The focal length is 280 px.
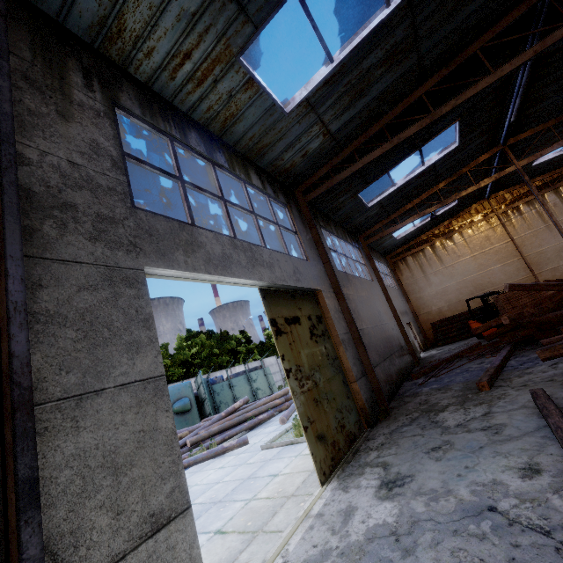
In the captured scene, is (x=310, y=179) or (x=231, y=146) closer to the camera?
(x=231, y=146)

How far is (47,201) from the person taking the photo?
9.73 ft

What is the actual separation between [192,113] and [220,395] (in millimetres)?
18262

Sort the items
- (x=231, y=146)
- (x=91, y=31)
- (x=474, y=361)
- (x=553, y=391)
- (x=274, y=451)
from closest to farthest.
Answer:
1. (x=91, y=31)
2. (x=553, y=391)
3. (x=231, y=146)
4. (x=274, y=451)
5. (x=474, y=361)

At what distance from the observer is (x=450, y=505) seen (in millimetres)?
3436

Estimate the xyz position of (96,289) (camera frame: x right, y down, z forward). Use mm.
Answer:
(-1966, 89, 2988)

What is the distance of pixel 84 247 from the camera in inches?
121

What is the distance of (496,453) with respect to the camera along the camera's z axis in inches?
166

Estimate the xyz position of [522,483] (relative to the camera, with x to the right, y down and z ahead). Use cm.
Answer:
(290, 243, 339)

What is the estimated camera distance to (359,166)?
9102 millimetres

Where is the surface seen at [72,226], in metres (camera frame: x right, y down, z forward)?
(-2.28, -0.60, 3.07)

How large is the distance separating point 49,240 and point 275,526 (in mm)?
5137

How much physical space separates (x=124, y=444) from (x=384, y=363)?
9608 millimetres

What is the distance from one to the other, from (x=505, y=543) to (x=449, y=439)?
2.73 meters

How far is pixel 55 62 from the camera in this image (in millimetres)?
3830

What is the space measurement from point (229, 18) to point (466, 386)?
10.4 meters

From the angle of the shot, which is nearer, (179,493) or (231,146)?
(179,493)

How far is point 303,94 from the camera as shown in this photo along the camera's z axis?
22.9ft

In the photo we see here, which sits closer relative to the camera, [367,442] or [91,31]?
[91,31]

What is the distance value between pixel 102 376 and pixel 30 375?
665 mm

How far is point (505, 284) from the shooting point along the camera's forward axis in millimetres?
8516

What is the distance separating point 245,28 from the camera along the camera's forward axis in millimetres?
5242

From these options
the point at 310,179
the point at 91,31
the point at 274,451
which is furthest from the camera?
the point at 310,179
